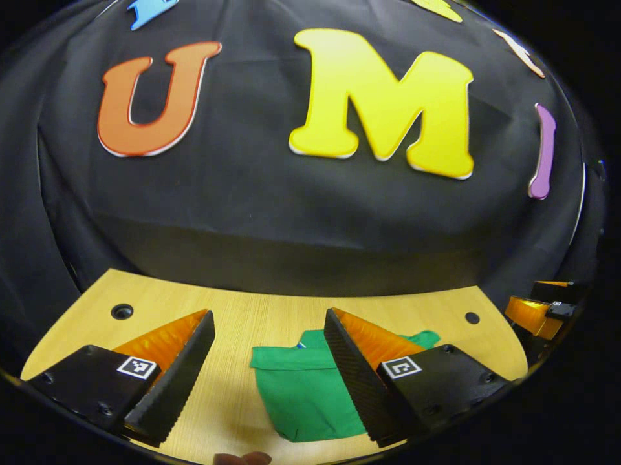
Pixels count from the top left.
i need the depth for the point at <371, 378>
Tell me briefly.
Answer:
Approximately 0.061 metres.
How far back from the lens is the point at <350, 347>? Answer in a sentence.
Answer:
I'd estimate 0.089 metres.
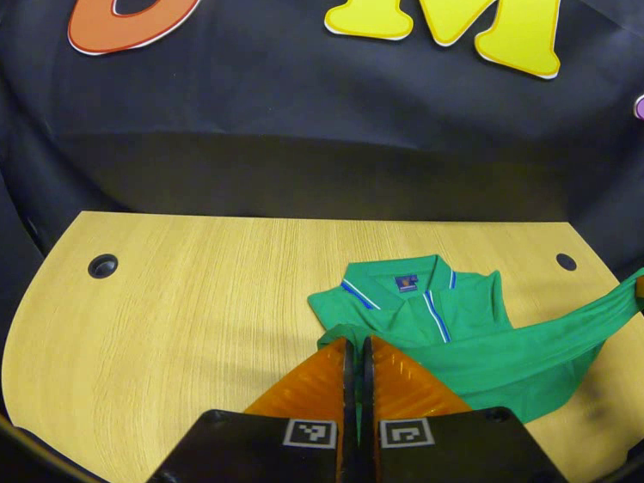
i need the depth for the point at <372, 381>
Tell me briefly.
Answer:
Approximately 0.103 metres.
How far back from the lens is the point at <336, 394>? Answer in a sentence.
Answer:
I'd estimate 0.091 metres.
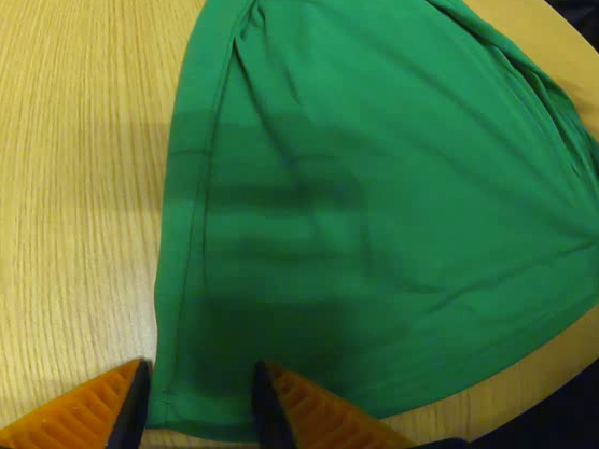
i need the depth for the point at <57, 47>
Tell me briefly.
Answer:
Approximately 0.146 metres.
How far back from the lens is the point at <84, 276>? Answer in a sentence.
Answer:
I'd estimate 0.121 metres.
